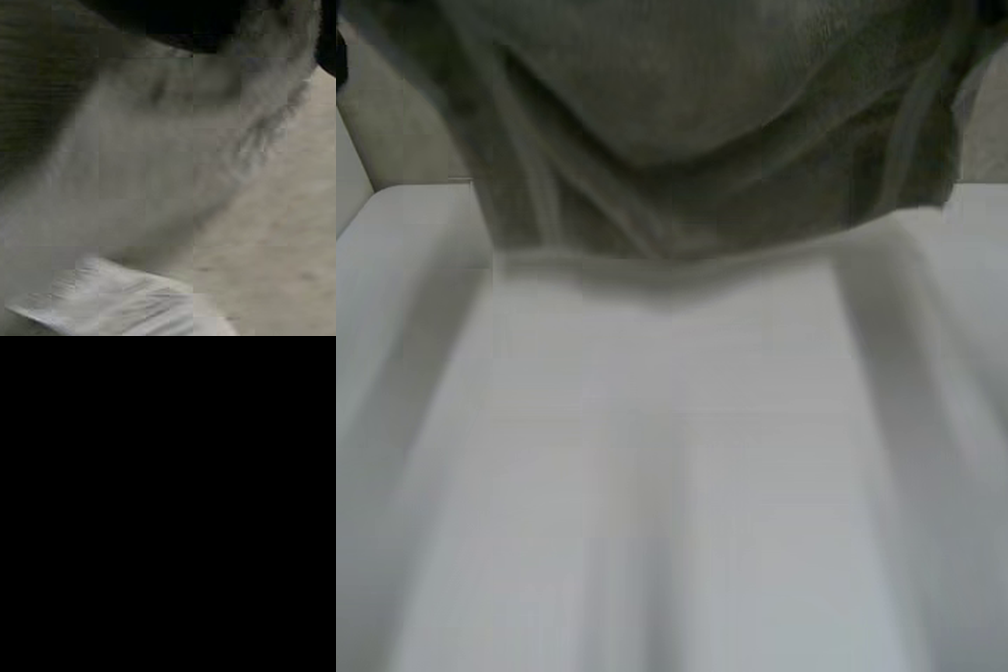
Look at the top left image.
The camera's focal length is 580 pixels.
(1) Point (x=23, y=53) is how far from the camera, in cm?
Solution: 54.6 cm.
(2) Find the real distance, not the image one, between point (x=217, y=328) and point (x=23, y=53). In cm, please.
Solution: 30.3 cm.
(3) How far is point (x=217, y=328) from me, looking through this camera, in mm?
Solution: 542 mm.
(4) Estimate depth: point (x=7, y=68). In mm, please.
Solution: 546 mm.
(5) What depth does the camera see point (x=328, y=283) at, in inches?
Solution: 21.2 in.
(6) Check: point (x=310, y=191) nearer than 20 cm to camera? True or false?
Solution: False.
